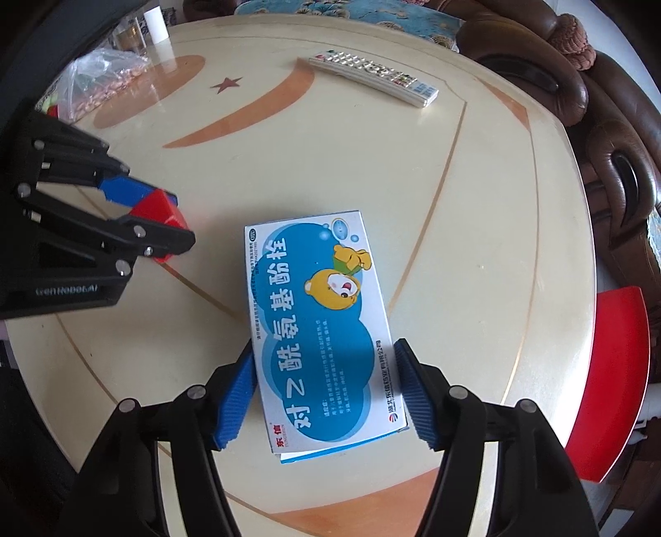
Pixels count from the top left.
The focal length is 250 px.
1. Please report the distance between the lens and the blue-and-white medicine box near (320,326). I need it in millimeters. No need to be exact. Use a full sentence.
The distance from the camera to the blue-and-white medicine box near (320,326) is 107 mm.
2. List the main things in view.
Medicine box, remote control, table, plastic bag, red seat, brown armchairs, robot grippers
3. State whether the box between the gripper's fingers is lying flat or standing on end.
Lying flat
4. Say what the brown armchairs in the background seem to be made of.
They seem to be covered in shiny brown leather or something like it.
